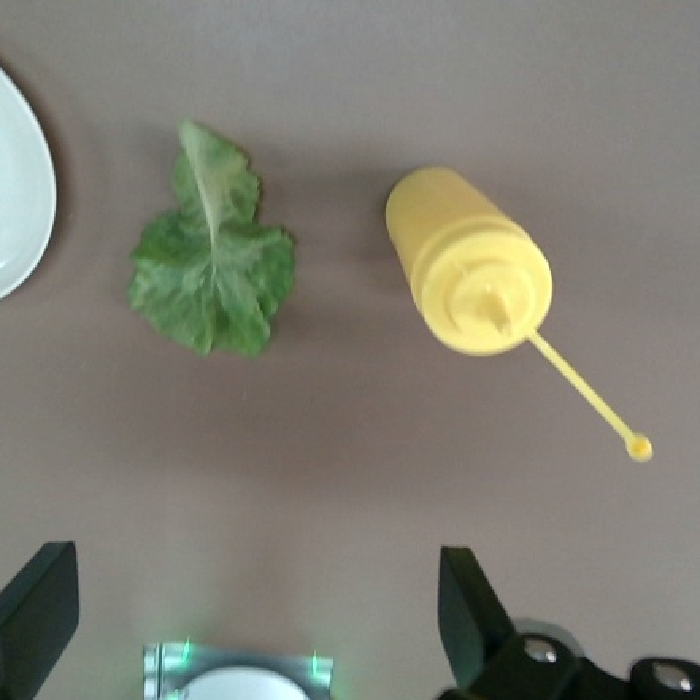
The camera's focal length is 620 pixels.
Counting objects from the left edge of the photo, would the yellow cylinder at 480,278 be counted before the leaf? Answer: no
If objects are stored in an array ordered by image column, with index 0 at the left, which gets index 0: the leaf or the yellow cylinder at 480,278? Answer: the leaf
If I tell someone to run a cable straight from the camera to one object, which needs more cable, the yellow cylinder at 480,278 or the leaf? Answer: the leaf
